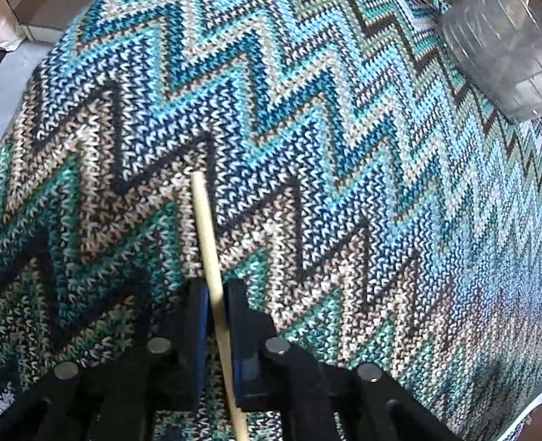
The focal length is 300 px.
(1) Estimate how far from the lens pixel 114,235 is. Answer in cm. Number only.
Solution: 10.0
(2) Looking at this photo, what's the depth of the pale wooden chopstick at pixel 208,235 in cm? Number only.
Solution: 11.3
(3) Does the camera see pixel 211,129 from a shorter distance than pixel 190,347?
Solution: no
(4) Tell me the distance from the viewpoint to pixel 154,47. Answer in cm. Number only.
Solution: 10.9
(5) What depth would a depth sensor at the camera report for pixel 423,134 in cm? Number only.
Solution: 16.6
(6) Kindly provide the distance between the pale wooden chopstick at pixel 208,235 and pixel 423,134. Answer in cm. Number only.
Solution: 14.4
